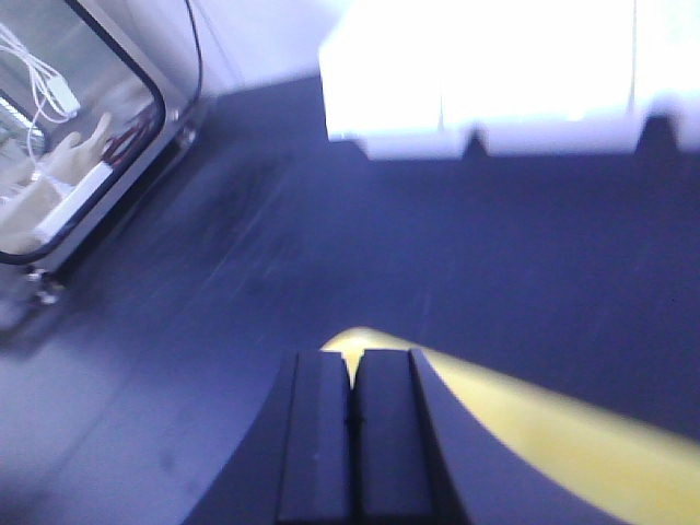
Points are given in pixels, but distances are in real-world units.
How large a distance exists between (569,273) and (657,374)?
90mm

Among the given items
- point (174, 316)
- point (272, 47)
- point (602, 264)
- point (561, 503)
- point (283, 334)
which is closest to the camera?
point (561, 503)

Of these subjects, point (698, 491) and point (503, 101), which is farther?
point (503, 101)

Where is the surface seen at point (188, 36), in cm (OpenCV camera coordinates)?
(-26.6, -34.4, 89.2)

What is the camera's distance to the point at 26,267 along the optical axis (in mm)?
873

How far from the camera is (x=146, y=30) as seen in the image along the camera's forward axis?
968mm

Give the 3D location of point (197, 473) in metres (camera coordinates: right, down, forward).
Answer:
(-0.127, 0.188, 0.449)

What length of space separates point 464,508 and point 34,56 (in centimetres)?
103.0

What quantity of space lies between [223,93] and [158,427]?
0.800m

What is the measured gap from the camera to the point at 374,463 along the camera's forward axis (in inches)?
3.34

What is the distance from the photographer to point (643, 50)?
13.95 inches

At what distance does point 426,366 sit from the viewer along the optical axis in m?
0.108

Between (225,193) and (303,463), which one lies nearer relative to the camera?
(303,463)

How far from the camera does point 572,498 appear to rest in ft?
0.223

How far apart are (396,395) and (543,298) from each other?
0.296 m

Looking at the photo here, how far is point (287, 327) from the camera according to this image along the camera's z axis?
51.0 centimetres

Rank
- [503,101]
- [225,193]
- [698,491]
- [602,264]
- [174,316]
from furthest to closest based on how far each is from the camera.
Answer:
[225,193] → [174,316] → [503,101] → [602,264] → [698,491]

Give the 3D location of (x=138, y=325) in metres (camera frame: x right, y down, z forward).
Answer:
(-0.264, 0.100, 0.675)

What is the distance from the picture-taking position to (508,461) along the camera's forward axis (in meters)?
0.078

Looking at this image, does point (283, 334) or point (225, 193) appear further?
point (225, 193)

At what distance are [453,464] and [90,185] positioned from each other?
3.243 ft

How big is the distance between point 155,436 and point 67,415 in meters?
0.183

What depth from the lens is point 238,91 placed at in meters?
1.104
